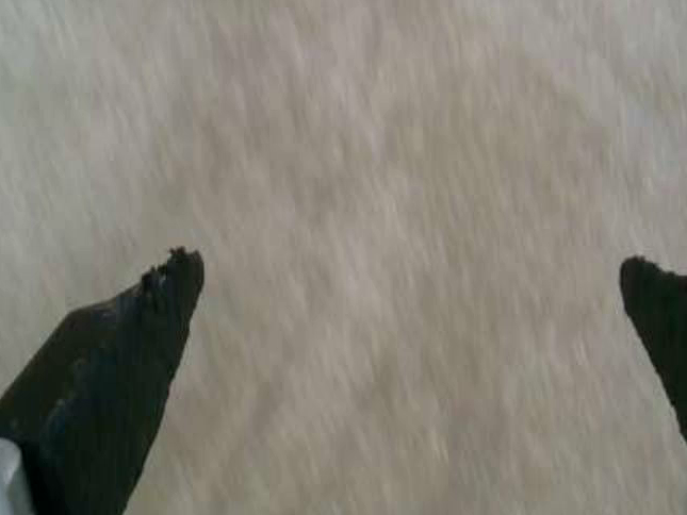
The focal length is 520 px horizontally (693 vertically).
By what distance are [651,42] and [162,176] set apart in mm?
392

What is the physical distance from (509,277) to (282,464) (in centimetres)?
15.7

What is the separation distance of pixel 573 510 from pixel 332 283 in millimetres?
158

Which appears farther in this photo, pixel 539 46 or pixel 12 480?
pixel 539 46

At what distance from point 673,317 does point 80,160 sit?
26.0 cm

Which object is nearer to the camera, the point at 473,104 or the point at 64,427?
the point at 64,427

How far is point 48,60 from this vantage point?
0.28 metres

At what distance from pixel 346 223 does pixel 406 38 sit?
0.387ft

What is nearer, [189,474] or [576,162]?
[189,474]

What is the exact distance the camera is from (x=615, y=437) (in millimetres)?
289

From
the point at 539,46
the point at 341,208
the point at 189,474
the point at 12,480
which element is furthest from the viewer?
the point at 539,46

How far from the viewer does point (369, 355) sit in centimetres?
26.9

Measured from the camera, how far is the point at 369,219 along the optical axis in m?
0.29

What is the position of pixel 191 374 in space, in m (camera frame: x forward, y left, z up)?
(0.246, 0.071, -0.041)

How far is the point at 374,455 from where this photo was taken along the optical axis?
0.25 m

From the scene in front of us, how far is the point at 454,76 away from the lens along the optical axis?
13.68 inches

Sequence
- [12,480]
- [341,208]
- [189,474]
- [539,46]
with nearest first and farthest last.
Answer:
1. [12,480]
2. [189,474]
3. [341,208]
4. [539,46]

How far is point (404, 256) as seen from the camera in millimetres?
293

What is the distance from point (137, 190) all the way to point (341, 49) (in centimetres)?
14.0

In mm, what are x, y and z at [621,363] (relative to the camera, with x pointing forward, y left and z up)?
(306, -171, -49)

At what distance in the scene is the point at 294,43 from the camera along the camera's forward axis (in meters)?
0.32

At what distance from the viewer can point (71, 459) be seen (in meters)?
0.07

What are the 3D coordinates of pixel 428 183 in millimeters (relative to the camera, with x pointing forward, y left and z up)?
(313, -52, 34)
